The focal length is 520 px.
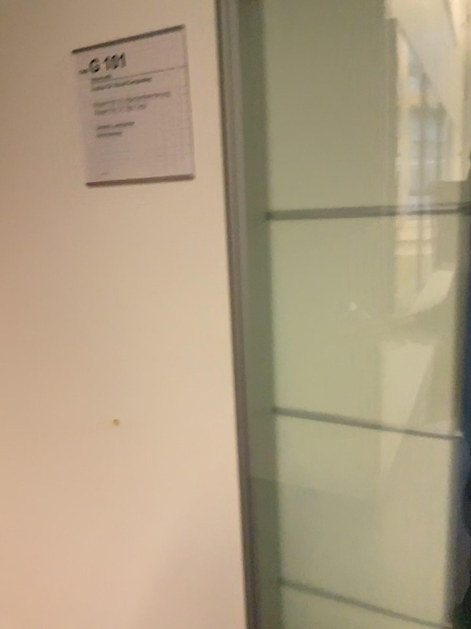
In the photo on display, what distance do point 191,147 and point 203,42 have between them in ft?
0.49

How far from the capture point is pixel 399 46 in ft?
2.47

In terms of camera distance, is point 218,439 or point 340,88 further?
point 218,439

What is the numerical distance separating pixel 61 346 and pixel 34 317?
0.27 ft

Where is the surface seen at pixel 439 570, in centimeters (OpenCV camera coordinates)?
(34, 44, 88)

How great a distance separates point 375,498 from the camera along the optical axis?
0.91 meters

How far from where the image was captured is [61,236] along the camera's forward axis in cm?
96

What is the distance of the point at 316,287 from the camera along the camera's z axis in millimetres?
880

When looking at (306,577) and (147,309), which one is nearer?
(147,309)

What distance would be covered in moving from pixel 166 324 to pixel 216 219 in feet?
0.67

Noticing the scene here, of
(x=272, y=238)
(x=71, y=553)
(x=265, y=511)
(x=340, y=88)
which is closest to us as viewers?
(x=340, y=88)

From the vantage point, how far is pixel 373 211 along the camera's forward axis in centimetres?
82

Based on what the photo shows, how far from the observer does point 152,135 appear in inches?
32.8

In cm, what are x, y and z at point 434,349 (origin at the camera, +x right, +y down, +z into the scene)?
(31, 6, 81)

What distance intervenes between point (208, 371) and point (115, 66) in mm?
513

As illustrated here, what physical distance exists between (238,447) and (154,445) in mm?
175

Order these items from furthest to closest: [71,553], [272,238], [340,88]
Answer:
[71,553] → [272,238] → [340,88]

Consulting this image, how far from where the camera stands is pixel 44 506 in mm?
1131

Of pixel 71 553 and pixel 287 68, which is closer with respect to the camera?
pixel 287 68

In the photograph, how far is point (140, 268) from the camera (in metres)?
0.90

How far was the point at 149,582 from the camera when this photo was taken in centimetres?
104

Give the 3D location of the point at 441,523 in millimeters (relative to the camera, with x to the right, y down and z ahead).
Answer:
(343, 357, 868)

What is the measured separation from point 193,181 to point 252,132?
0.43ft
